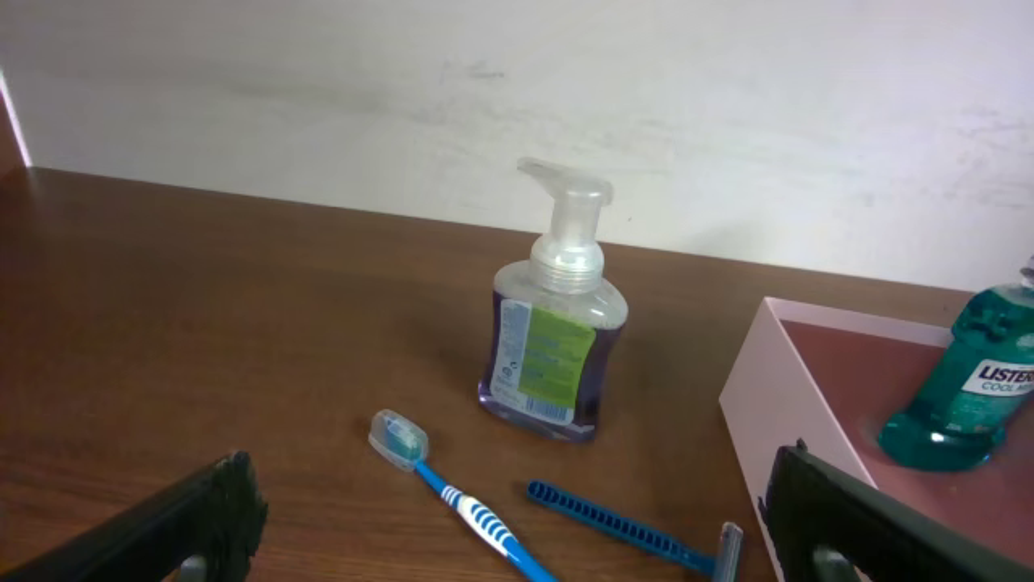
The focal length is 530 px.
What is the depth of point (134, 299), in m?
0.409
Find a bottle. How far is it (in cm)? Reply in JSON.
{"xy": [561, 309], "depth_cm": 29.1}
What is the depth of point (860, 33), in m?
0.518
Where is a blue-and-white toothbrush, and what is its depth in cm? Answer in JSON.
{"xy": [396, 435], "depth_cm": 30.1}
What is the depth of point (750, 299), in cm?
55.1
